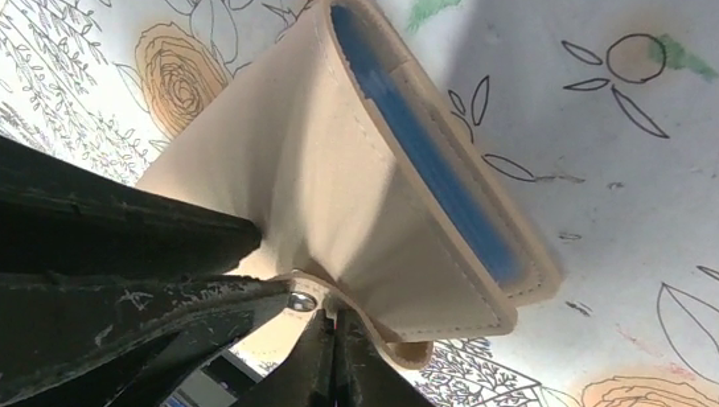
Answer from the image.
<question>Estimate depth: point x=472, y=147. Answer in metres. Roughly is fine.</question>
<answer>around 0.12 metres</answer>
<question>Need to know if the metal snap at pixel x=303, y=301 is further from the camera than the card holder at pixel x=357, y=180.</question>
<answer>yes</answer>
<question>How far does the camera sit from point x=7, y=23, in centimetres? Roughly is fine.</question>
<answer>around 19 centimetres</answer>
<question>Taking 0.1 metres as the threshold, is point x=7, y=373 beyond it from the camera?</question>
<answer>no</answer>
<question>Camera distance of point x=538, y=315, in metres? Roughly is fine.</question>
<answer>around 0.13 metres</answer>
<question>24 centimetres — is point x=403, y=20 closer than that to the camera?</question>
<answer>yes</answer>
